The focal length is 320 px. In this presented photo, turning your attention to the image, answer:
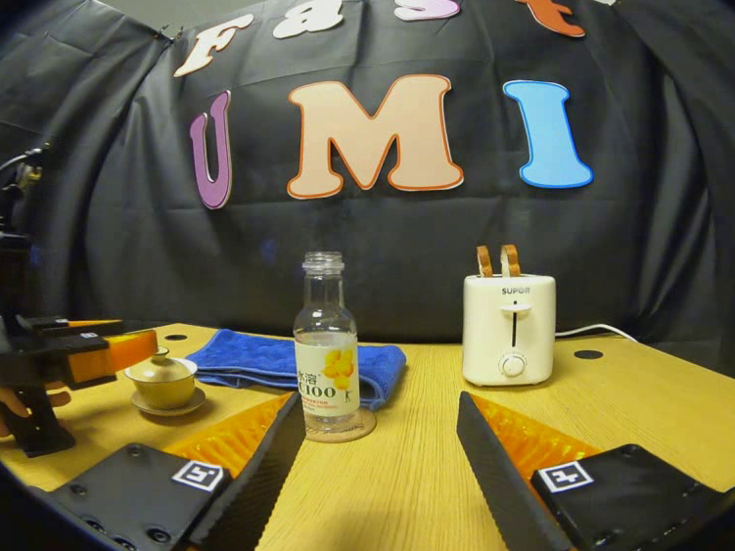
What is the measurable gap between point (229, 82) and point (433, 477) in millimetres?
1099

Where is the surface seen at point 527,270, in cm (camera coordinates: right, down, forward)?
(31.5, -0.9, 56.0)

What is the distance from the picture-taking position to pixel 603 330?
530 millimetres

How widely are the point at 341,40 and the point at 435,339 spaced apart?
3.021 ft

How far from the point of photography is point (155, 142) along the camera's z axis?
0.785 m

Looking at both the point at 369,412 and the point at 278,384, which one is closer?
the point at 369,412

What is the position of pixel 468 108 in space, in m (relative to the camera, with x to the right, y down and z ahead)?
(0.212, -0.409, 0.556)

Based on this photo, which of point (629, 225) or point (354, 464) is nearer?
point (354, 464)

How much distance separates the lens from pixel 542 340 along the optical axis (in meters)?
0.352

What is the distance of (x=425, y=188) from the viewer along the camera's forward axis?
0.591 meters

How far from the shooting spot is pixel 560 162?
0.516m

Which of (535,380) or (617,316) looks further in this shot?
(617,316)

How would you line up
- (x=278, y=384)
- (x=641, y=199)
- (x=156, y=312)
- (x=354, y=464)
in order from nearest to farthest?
(x=354, y=464) < (x=278, y=384) < (x=641, y=199) < (x=156, y=312)

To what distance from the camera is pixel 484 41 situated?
1.749ft

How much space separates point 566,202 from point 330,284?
20.58 inches

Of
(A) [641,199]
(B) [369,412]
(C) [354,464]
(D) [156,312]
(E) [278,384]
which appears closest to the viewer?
(C) [354,464]

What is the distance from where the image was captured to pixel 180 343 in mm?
620

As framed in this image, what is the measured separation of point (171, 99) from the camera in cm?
77.2

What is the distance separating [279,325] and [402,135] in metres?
0.570

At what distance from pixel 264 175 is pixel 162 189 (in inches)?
15.61

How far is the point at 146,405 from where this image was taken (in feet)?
0.846

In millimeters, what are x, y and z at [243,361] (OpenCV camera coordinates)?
(-186, 146, 422)

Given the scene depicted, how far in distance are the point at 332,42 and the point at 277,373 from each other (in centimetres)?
91.4
